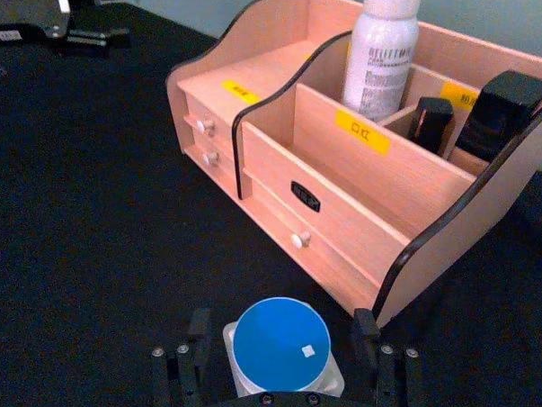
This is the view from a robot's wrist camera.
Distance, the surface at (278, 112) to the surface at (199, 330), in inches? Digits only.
8
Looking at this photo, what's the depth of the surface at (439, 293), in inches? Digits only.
11
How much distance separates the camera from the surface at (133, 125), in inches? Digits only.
17
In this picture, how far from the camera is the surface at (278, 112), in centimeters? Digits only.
30
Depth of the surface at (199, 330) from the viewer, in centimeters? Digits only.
14
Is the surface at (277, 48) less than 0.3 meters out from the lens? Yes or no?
no
